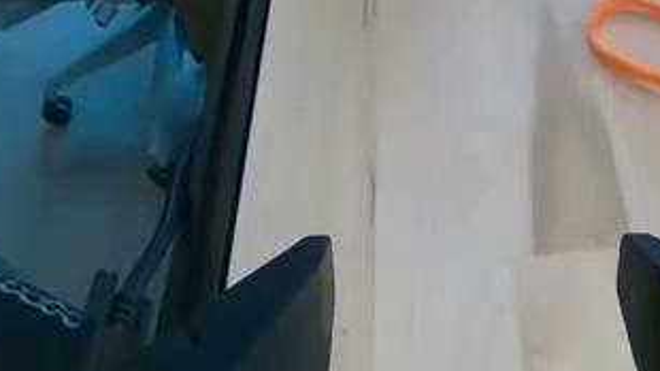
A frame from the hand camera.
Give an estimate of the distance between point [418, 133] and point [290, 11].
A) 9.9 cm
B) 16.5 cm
A

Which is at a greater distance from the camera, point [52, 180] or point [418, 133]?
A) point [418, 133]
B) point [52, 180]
B

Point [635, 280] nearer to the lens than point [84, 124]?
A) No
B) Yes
B

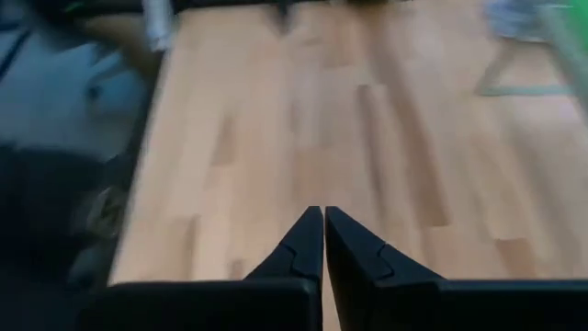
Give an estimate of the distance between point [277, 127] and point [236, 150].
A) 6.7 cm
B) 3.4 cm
A

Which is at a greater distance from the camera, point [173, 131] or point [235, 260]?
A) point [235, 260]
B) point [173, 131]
B

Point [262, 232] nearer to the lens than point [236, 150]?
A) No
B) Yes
B

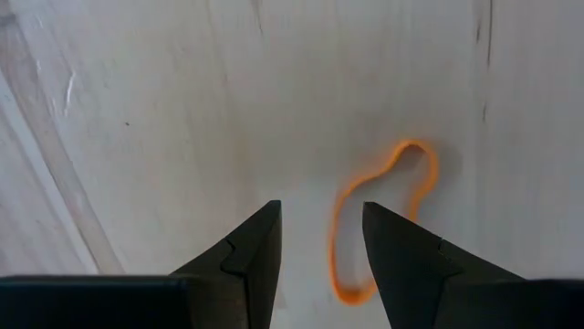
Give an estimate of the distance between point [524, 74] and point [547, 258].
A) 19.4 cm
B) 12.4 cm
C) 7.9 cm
C

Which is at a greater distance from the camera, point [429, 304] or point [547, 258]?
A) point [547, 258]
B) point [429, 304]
A

